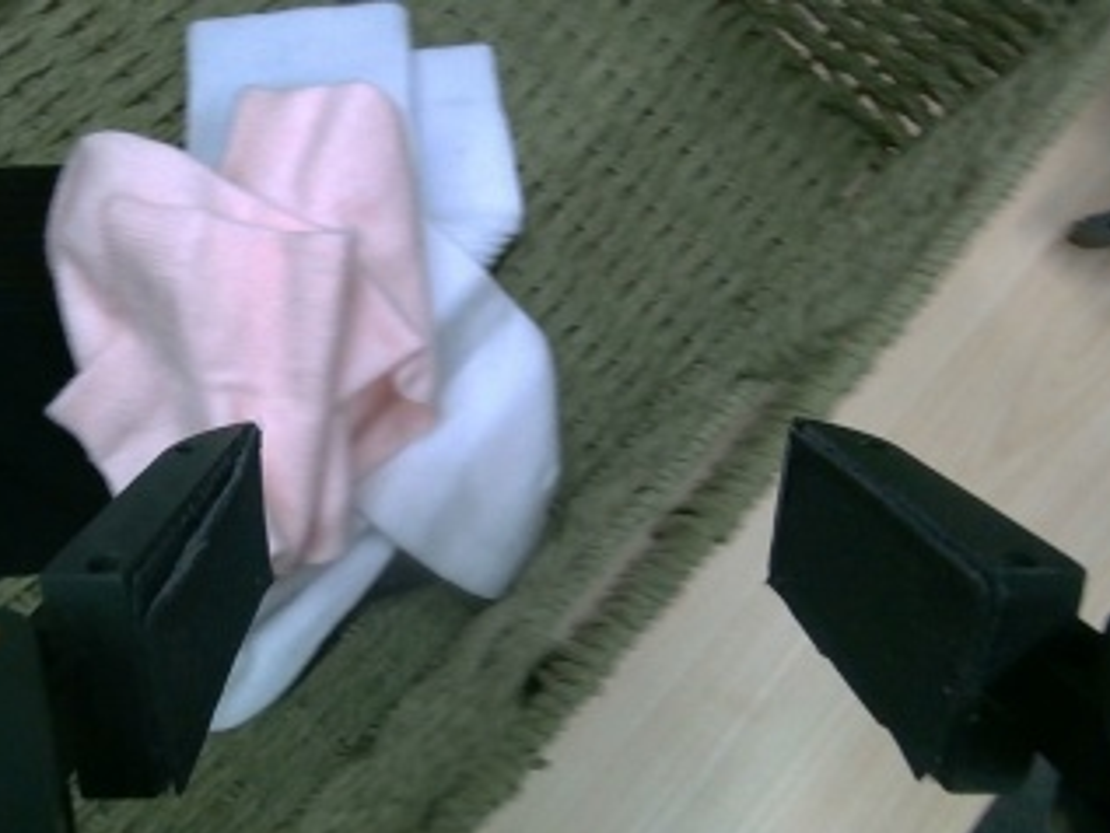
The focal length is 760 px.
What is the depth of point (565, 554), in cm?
19.1
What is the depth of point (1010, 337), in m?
0.286
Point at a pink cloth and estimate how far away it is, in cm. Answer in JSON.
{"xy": [243, 285], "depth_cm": 17.5}
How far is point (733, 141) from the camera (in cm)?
27.4
